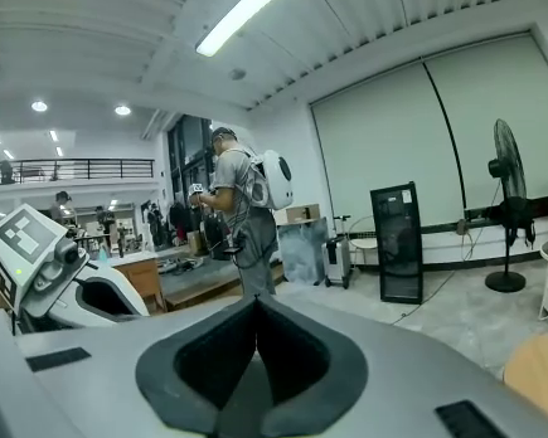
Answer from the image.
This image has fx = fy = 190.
Report the depth value at the point at (421, 191).
roughly 7.0 feet
what is distance of the point at (107, 93) to the camera
roughly 4.9 feet
Camera-wise, the point at (393, 193) or the point at (426, 180), which is closer?
the point at (393, 193)
how far away is the point at (270, 89) from the camera in this shot
roughly 9.0 feet
Straight-line distance, the point at (270, 89) to the point at (358, 288)?
roughly 10.4 feet
whats closer to the camera the point at (198, 272) or the point at (358, 288)
the point at (358, 288)
If I drew a straight line from the point at (421, 191) to the point at (107, 93), how long would it be?
roughly 13.5 feet
